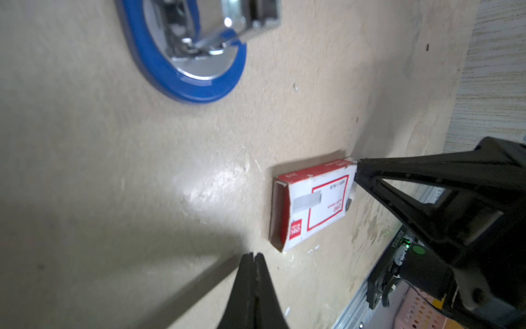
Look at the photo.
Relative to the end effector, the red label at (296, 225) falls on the right.
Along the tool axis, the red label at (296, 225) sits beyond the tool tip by 15mm.
